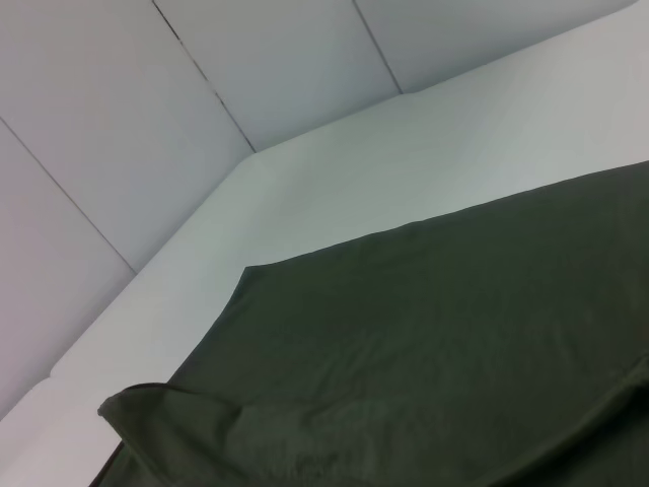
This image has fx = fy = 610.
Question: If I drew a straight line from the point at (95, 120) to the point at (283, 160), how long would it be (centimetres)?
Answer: Just about 32.1 centimetres.

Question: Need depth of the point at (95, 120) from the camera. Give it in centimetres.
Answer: Maybe 102.9 centimetres.

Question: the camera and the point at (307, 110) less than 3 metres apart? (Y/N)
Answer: Y

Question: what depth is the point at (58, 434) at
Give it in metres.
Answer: The depth is 0.716 metres.

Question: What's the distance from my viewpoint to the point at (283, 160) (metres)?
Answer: Maybe 1.115 metres.

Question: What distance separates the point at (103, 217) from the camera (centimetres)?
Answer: Estimated at 102.4 centimetres.

